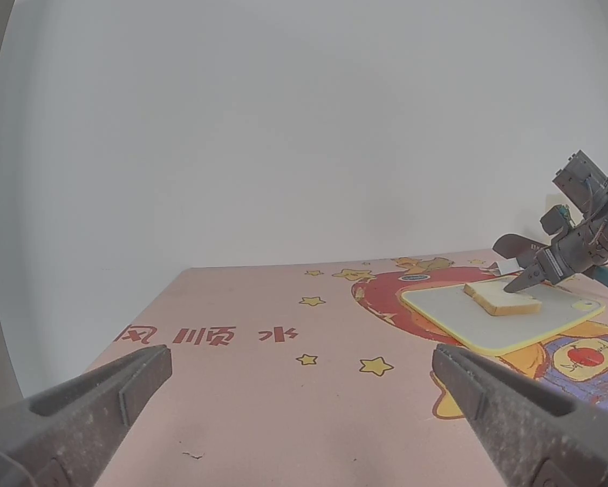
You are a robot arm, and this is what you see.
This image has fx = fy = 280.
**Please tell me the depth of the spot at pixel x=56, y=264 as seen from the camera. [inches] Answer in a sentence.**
Measured from the camera, the spot at pixel x=56, y=264 is 22.0 inches away.

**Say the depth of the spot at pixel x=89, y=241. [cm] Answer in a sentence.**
Seen from the camera, the spot at pixel x=89, y=241 lies at a depth of 56.6 centimeters.

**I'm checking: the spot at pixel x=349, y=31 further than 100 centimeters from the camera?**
nope

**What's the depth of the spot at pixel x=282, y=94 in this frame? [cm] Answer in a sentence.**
Along the camera's viewing axis, the spot at pixel x=282, y=94 is 59.6 centimeters out.

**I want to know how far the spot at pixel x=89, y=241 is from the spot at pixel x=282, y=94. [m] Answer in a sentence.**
A string stretched from the spot at pixel x=89, y=241 to the spot at pixel x=282, y=94 would measure 0.574 meters.

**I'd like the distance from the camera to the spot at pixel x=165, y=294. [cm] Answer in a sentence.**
Along the camera's viewing axis, the spot at pixel x=165, y=294 is 43.9 centimeters out.

